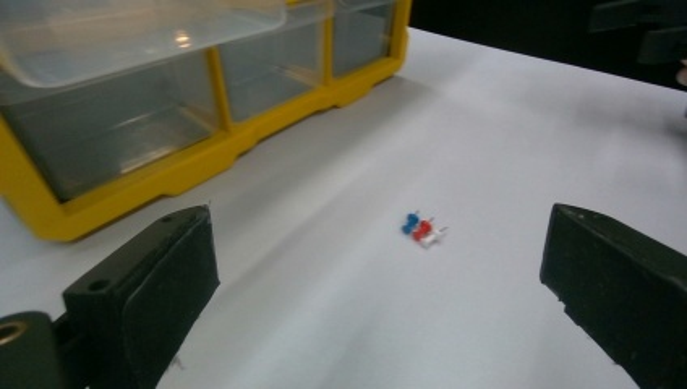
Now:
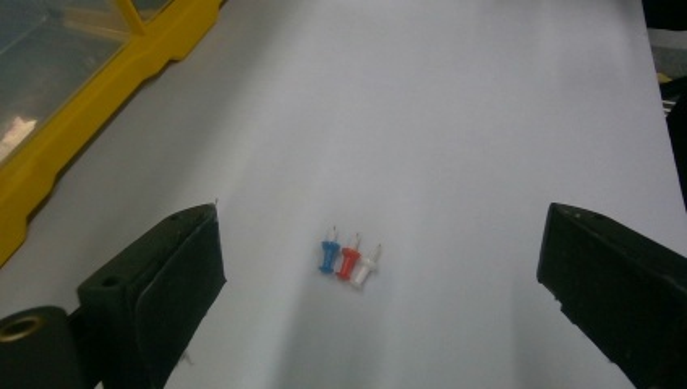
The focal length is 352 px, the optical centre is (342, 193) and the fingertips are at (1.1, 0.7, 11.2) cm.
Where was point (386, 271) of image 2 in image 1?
[447, 243]
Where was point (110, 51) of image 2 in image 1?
[305, 89]
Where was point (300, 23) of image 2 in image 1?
[423, 105]
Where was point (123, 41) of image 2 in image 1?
[315, 86]
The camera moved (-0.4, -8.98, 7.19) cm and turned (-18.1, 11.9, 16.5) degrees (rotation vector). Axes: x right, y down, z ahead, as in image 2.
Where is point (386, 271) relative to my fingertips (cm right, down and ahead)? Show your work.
Match in image 1: (447, 243)
Lens distortion: small
Corrected for the turn = (447, 243) rotated by (18.1, -11.9, -16.5) degrees = (366, 111)
Parallax in y = 111 - 271 = -160 px
Pixels from centre = 111 - 193 = -82 px
Depth = (focal length · move down - pixels from centre · move ahead) / parallax = (352 · (-8.98) - (-82) · 7.19) / (-160) = (-3160.96 - (-589.58)) / (-160) = -2571.38 / (-160) = 16.1 cm
Right of the camera = (x - centre x) · depth / focal length = (386 - 342) · 16.1 / 352 = 2.0 cm
Down from the camera = (y - centre y) · depth / focal length = (271 - 193) · 16.1 / 352 = 3.6 cm
Offset = (right, down, depth) - fingertips = (2.0, 3.6, 16.1) - (1.1, 0.7, 11.2) = (0.9, 2.9, 4.9) cm
Would the fingertips close on that exact spot? no
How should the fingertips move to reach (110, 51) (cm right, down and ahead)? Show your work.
Match in image 1: (305, 89)
Lens distortion: small
Corrected for the turn = (305, 89) rotated by (18.1, -11.9, -16.5) degrees = (162, -28)
Parallax in y = -28 - 51 = -79 px
Pixels from centre = -28 - 193 = -221 px
Depth = (focal length · move down - pixels from centre · move ahead) / parallax = (352 · (-8.98) - (-221) · 7.19) / (-79) = (-3160.96 - (-1588.99)) / (-79) = -1571.97 / (-79) = 19.9 cm
Right of the camera ≈ -13.2 cm
Down from the camera ≈ -8.2 cm
Offset = (right, down, depth) - fingertips = (-13.2, -8.2, 19.9) - (1.1, 0.7, 11.2) = (-14.3, -8.9, 8.7) cm
Would the fingertips close on that exact spot? no
